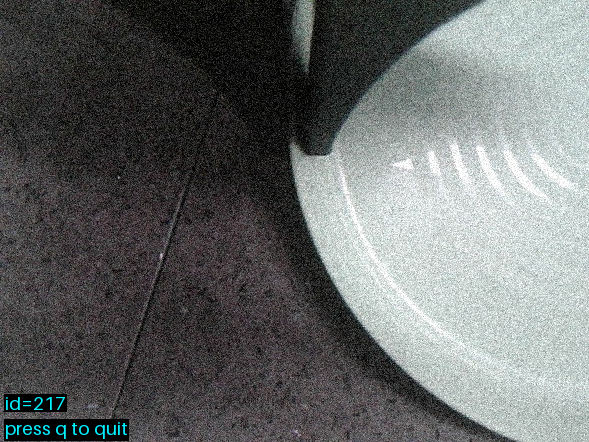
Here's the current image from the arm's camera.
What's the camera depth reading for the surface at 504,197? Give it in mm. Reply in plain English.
The depth at the surface at 504,197 is 137 mm.
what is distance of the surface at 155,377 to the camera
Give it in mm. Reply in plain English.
The camera's distance to the surface at 155,377 comes out to 131 mm.
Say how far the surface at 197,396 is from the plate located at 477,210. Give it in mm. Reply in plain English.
The estimated distance from the plate located at 477,210 to the surface at 197,396 is 99 mm.
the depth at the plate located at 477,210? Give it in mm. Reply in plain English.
From the viewpoint of this photo, the plate located at 477,210 is 138 mm away.
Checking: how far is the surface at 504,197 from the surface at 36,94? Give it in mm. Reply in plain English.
The estimated distance from the surface at 36,94 to the surface at 504,197 is 143 mm.
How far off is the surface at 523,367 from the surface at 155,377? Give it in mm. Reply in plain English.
Taking depth into account, the surface at 155,377 and the surface at 523,367 are 104 mm apart.
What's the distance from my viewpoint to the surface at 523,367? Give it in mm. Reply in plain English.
The estimated depth of the surface at 523,367 from the camera is 129 mm.
